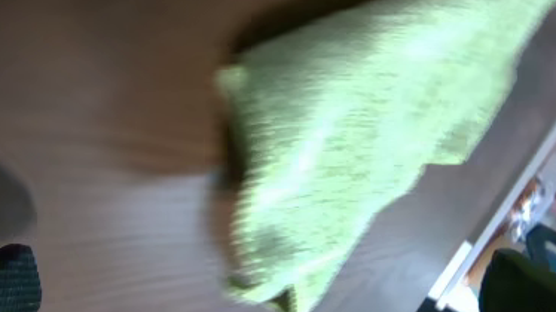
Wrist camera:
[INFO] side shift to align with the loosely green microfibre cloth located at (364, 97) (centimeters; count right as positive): +3
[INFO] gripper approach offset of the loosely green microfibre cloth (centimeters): 6
